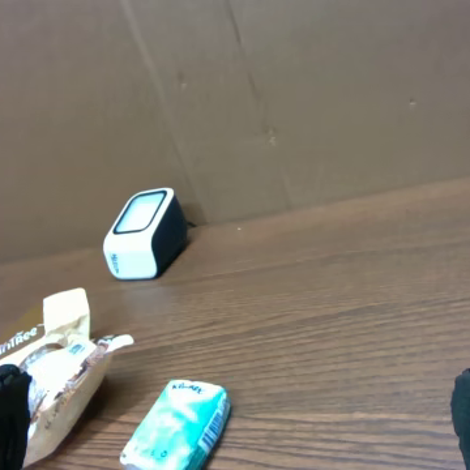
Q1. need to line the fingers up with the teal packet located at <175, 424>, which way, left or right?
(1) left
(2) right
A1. 1

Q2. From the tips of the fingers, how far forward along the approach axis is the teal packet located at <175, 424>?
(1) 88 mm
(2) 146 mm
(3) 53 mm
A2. 2

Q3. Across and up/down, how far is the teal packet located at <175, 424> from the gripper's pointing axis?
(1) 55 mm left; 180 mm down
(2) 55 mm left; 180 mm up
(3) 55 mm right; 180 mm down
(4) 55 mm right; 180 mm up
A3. 1

